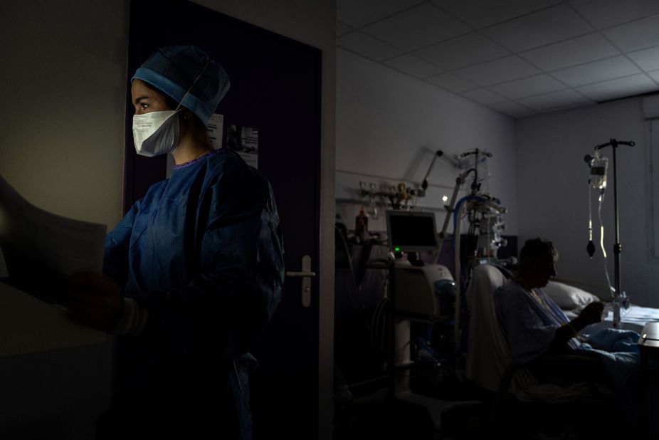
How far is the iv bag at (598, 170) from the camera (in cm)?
316.4
